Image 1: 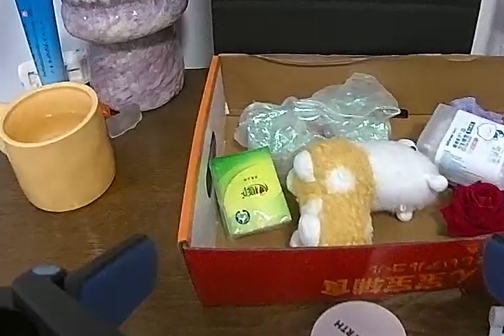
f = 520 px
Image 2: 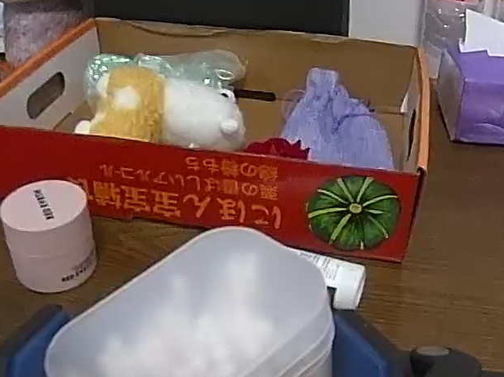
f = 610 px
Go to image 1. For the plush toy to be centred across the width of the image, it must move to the left.
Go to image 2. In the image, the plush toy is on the left.
